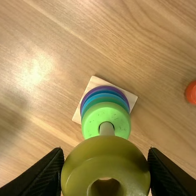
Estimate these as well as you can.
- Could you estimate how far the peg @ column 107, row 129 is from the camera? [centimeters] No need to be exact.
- Somewhere near 15 cm.
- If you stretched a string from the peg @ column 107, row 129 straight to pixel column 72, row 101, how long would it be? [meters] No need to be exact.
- I'd say 0.14 m.
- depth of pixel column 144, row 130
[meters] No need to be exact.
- Somewhere near 0.29 m.
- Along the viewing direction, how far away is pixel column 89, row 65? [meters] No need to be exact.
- Around 0.27 m.
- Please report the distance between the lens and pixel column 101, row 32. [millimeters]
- 262 mm from the camera.
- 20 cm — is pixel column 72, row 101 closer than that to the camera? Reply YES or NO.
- NO
